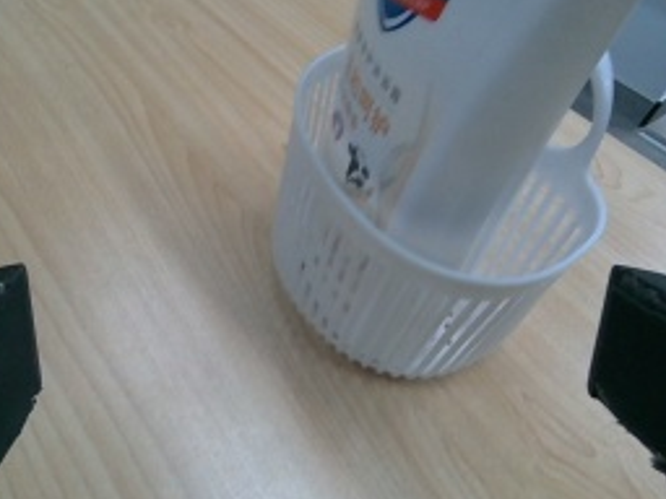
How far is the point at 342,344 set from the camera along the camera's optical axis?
0.251 meters

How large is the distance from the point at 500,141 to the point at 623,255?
8.47 inches

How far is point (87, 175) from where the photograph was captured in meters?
0.307

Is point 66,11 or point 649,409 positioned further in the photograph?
point 66,11

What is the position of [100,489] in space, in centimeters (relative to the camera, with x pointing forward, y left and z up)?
(20.4, 8.8, -9.2)

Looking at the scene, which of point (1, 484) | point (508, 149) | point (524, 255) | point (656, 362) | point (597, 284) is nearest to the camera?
point (656, 362)

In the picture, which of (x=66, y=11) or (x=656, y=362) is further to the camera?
(x=66, y=11)

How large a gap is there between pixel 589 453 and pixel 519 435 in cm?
3.0

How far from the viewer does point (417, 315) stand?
0.694 feet

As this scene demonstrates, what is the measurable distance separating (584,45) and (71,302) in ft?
0.739

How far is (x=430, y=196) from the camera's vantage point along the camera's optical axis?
186 mm

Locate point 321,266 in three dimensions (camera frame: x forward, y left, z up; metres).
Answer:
(0.231, 0.006, -0.007)

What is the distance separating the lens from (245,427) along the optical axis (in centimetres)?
23.2

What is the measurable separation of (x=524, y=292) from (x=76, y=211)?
222 mm

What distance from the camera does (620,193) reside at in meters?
0.382

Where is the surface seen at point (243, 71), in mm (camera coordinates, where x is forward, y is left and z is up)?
(397, 65, 127)

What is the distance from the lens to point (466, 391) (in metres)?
0.266

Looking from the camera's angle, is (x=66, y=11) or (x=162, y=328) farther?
(x=66, y=11)

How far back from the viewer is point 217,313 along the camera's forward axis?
0.869 ft

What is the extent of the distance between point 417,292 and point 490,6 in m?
0.093

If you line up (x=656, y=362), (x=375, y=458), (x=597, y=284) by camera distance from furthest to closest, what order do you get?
(x=597, y=284) → (x=375, y=458) → (x=656, y=362)

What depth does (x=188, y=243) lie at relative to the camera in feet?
0.947

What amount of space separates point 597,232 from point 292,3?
35.2cm
